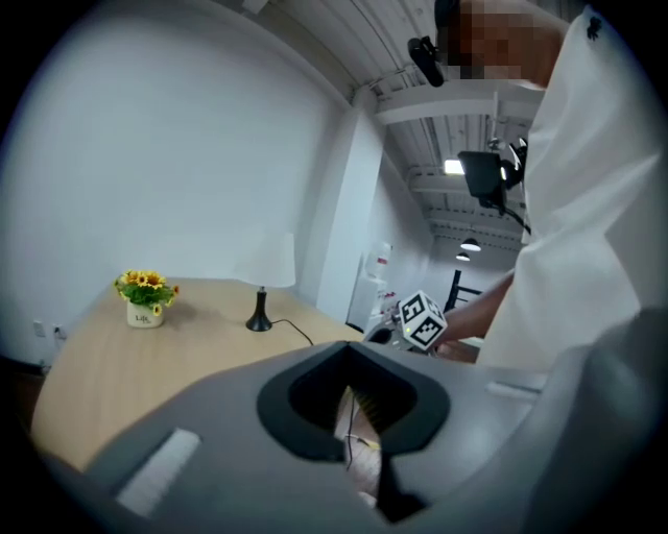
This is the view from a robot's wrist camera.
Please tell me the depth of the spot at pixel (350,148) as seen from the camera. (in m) about 1.19 meters
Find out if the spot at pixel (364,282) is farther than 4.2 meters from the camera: no
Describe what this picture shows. A fisheye view over a gripper shows a wooden table with a small lamp and a pot of flowers, while a person in a white top stands to the right in a white room.
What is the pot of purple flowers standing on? The flowers are yellow, and they're on a wooden table.
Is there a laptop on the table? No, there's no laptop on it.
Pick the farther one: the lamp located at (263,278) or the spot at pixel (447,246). the spot at pixel (447,246)
